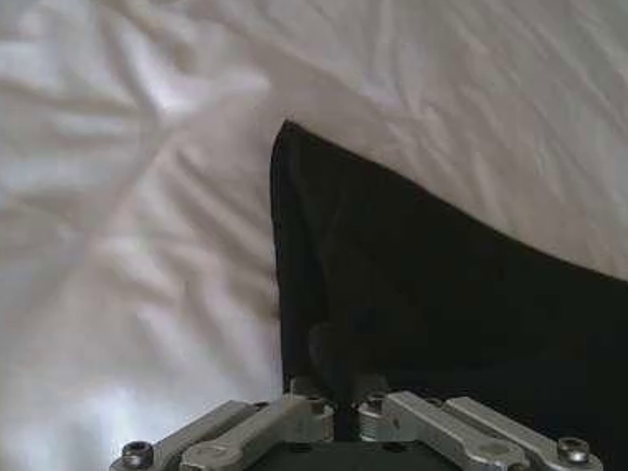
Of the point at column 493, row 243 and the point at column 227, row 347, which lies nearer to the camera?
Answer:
point at column 227, row 347
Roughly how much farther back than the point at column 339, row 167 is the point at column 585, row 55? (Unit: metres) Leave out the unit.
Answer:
0.492
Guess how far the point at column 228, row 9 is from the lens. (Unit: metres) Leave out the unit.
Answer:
0.457
